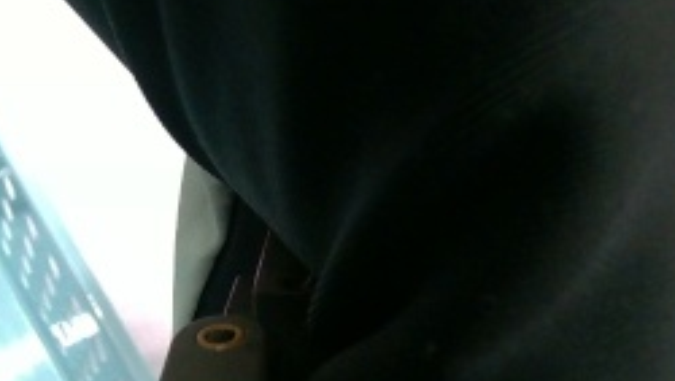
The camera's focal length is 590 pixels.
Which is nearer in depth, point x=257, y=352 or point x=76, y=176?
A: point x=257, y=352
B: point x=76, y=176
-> A
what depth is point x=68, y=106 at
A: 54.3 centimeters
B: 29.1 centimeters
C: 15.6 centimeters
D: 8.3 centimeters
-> B
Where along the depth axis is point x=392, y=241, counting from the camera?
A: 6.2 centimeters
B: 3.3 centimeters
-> A
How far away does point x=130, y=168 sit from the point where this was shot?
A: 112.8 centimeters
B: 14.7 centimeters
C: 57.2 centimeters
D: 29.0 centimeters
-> D
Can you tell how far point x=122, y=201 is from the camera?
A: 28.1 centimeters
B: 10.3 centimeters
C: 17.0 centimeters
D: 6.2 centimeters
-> A
